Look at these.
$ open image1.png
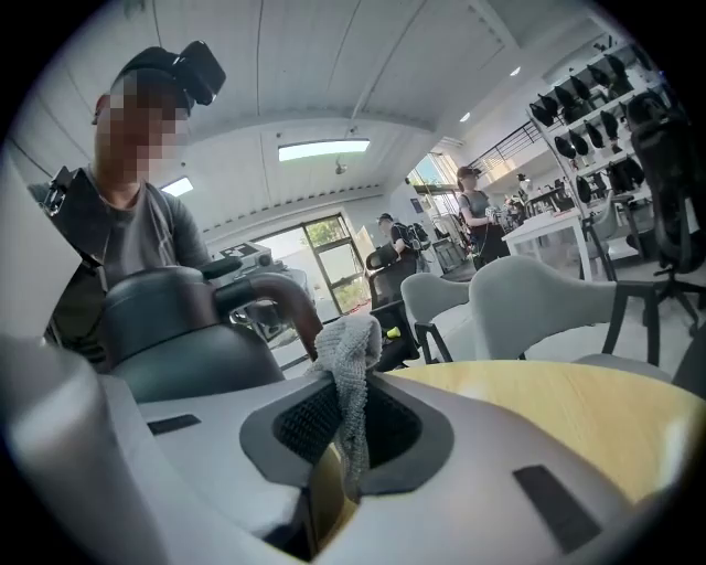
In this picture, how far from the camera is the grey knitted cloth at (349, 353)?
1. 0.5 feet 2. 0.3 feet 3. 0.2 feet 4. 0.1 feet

2

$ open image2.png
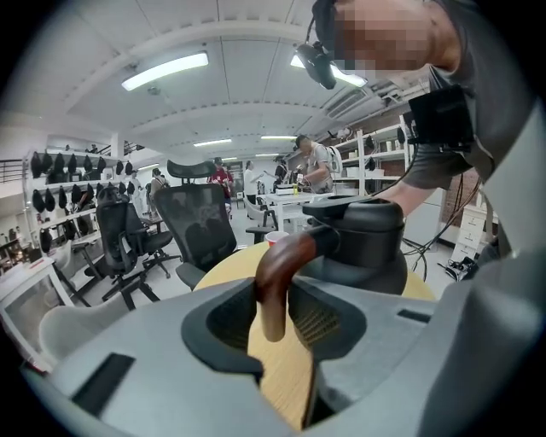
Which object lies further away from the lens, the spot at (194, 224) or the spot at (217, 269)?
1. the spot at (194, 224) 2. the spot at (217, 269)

1

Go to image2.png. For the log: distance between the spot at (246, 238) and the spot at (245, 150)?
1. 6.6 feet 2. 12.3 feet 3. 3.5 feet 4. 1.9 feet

2

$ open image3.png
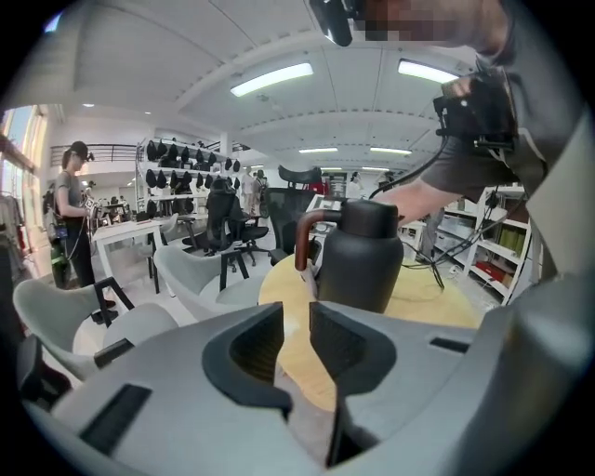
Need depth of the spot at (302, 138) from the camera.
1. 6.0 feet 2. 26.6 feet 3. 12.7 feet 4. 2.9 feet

3

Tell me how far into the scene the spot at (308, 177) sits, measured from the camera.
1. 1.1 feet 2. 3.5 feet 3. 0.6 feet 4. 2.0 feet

2

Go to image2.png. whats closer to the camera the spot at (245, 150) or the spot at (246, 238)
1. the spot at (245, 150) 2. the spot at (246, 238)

2

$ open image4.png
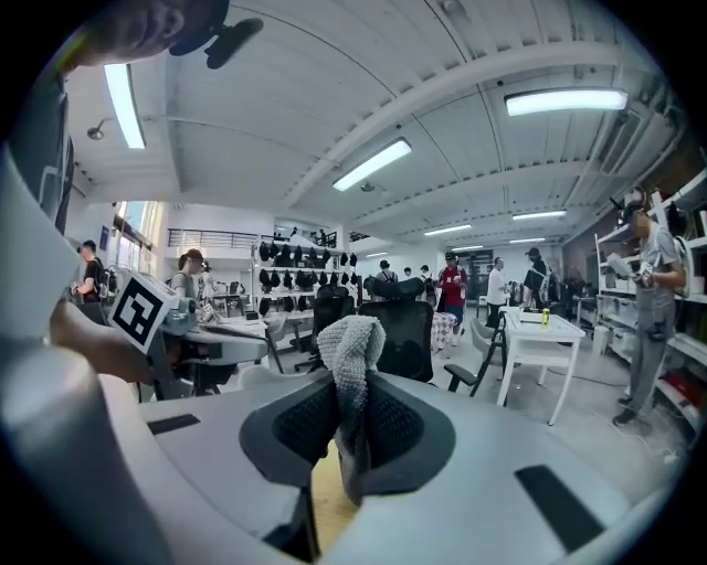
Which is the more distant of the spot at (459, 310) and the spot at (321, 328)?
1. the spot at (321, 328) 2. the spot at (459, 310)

2

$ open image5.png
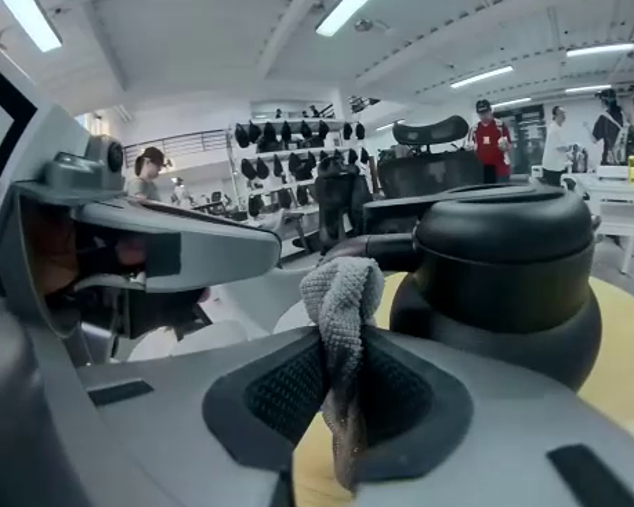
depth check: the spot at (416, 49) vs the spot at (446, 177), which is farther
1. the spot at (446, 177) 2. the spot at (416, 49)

2

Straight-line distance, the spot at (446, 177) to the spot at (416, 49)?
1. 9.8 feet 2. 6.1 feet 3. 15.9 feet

1

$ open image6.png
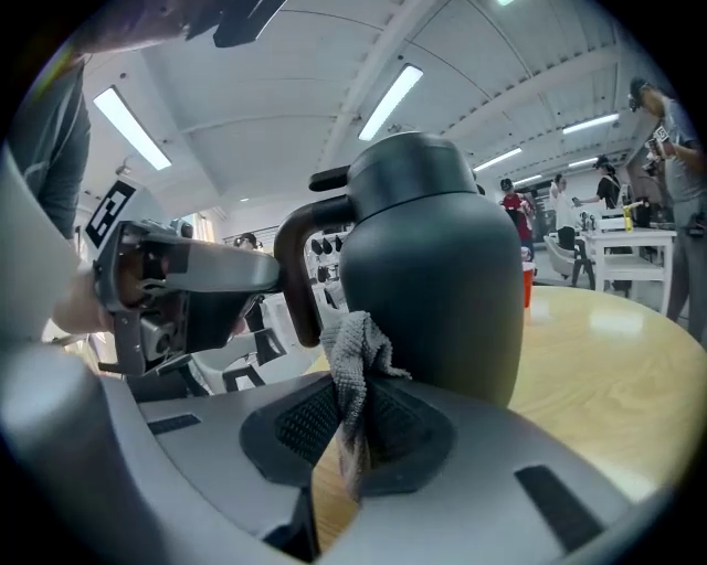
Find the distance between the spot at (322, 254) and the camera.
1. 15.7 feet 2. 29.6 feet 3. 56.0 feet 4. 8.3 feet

4

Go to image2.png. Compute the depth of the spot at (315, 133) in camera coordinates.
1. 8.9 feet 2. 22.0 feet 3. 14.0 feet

3

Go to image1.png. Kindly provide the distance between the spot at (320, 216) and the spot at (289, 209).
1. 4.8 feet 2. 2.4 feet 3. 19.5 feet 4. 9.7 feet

2

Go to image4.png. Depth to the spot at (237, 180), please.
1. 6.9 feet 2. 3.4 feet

1

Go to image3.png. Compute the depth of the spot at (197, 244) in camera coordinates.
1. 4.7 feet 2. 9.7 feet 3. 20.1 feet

1

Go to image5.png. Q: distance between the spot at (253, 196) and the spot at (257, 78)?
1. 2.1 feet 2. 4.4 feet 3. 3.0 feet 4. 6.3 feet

4

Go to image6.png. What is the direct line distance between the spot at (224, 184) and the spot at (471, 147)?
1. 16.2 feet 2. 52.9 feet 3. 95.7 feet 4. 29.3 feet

1

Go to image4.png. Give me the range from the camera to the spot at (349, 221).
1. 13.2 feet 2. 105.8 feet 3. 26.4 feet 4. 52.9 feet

1

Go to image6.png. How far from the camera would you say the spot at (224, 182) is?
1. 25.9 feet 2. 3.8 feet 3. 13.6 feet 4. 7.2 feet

4

